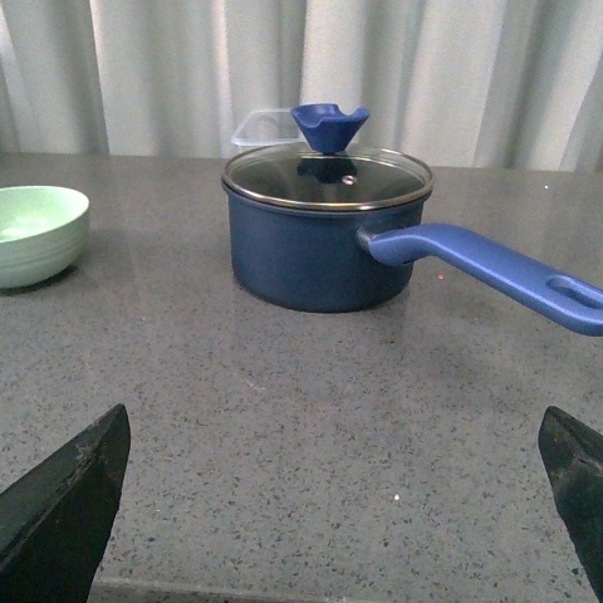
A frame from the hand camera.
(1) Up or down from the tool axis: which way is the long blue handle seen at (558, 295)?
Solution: down
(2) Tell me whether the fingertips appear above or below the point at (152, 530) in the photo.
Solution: above
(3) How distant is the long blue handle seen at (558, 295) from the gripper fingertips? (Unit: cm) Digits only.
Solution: 17.3
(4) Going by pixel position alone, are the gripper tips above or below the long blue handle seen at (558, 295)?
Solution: below
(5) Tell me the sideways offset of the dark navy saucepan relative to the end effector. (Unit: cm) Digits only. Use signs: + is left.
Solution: -2.3
